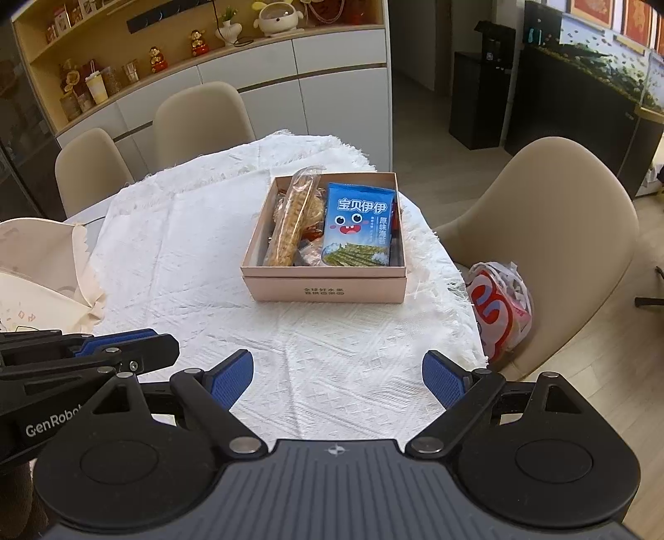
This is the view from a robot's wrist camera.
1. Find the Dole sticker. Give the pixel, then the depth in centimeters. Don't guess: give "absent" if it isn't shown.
absent
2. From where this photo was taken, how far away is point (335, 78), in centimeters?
Looks like 116.6 centimeters.
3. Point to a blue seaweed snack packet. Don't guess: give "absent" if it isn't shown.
(358, 224)
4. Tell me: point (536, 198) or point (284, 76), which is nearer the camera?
point (536, 198)
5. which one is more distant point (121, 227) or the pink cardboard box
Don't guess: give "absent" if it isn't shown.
It would be point (121, 227).
